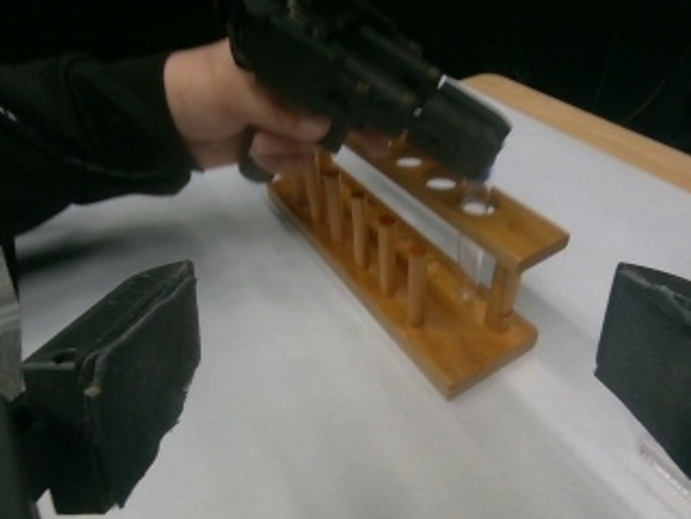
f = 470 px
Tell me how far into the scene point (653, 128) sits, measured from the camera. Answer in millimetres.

1405 mm

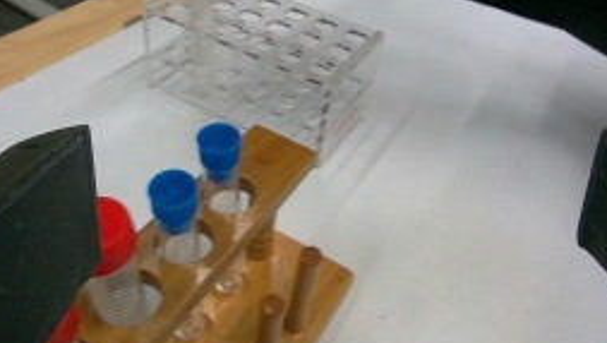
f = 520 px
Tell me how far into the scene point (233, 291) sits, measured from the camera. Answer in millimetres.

268 mm

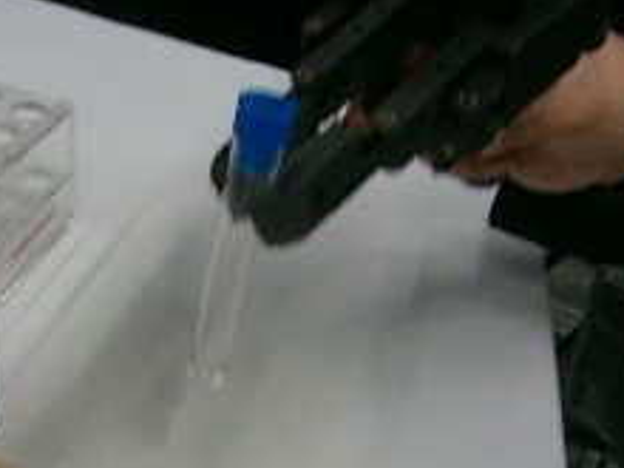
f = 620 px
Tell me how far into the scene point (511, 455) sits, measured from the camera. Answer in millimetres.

284 mm

